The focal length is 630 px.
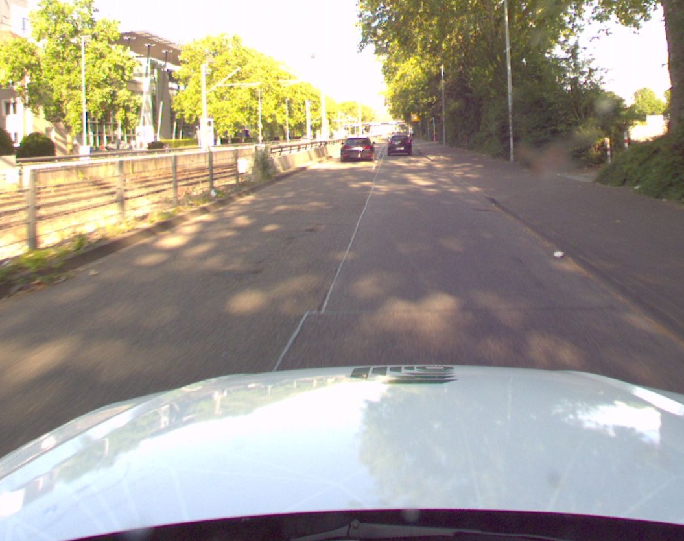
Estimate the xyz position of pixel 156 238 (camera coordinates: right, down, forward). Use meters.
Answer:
(-2.79, -0.54, 10.03)

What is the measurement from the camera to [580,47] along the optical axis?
18.6 m

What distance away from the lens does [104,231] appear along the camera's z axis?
977 cm

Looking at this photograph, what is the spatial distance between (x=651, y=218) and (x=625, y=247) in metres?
2.18

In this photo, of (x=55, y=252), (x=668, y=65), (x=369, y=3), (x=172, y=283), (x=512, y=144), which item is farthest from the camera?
(x=369, y=3)

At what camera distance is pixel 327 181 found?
21094 mm

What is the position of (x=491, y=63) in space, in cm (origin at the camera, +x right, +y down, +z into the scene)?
(748, -1003, 2949)

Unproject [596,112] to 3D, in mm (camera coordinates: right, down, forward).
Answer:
(8226, -4909, 19061)

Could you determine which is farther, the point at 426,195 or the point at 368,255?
the point at 426,195

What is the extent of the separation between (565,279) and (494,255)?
4.90 ft

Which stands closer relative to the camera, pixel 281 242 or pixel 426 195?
pixel 281 242

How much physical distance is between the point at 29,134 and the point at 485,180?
5745cm

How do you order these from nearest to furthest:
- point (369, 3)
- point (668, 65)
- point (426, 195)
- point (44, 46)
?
1. point (668, 65)
2. point (426, 195)
3. point (369, 3)
4. point (44, 46)

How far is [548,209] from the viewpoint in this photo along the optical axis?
1128 centimetres

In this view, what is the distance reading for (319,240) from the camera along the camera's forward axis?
9372 millimetres

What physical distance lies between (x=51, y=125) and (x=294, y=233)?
6839 cm

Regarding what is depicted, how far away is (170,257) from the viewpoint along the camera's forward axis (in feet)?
27.9

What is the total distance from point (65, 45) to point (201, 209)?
2276 inches

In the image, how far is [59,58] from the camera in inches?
2378

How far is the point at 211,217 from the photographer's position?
12387mm

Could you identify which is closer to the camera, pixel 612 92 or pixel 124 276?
pixel 124 276

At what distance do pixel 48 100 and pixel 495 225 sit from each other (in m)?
61.5

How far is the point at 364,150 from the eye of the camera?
33.1 m
